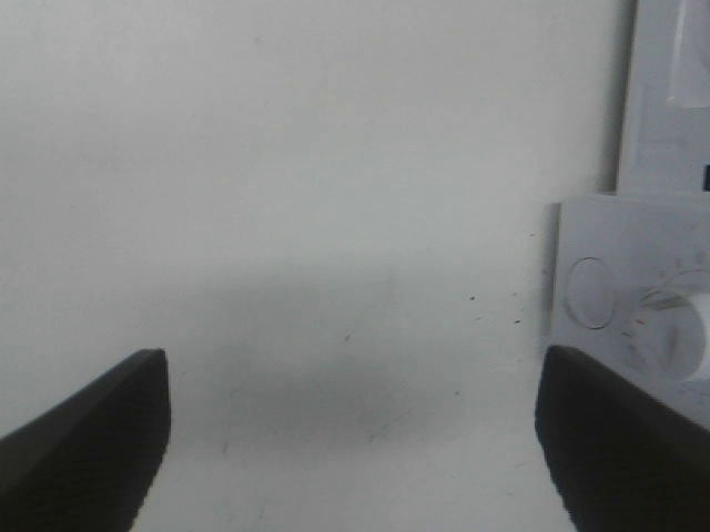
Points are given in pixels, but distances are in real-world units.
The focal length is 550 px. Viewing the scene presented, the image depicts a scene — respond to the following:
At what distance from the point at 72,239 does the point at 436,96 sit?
19.0cm

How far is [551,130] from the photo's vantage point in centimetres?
31.0

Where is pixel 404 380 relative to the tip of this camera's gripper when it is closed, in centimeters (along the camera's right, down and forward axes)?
(2.8, 4.5, 18.9)

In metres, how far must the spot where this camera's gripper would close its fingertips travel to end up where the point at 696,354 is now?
0.153

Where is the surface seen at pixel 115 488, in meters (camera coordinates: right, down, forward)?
(-0.040, 0.041, 0.095)

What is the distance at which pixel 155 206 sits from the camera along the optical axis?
10.22 inches

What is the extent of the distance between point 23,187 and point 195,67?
0.093m

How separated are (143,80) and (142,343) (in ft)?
0.403

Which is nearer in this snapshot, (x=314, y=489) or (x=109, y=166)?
(x=109, y=166)

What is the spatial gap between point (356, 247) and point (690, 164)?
0.153 m

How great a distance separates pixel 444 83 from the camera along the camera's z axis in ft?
0.947

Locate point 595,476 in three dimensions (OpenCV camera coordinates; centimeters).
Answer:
(4.2, 4.1, 9.8)

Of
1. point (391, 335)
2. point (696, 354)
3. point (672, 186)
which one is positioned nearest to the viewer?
point (696, 354)

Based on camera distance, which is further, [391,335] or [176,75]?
[391,335]

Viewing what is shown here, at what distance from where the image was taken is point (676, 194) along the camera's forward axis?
23.6cm

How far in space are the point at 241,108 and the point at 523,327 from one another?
0.659 ft

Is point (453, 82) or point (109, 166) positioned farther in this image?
point (453, 82)

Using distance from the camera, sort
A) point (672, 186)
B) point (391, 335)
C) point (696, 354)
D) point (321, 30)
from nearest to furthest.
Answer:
point (696, 354)
point (672, 186)
point (321, 30)
point (391, 335)

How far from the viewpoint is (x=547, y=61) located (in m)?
0.303

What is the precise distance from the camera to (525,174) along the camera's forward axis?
1.020 ft

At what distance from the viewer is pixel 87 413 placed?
8.8cm

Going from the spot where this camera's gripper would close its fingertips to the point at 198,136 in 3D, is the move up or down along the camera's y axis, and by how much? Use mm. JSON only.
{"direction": "up", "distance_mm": 82}

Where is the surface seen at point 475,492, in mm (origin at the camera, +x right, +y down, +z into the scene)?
(73, 149, 335)

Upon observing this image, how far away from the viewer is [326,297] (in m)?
0.289

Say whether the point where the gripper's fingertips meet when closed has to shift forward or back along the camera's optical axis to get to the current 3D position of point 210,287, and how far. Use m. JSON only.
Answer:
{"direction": "forward", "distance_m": 0.152}

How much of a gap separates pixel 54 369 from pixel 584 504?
24.0cm

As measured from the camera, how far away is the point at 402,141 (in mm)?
287
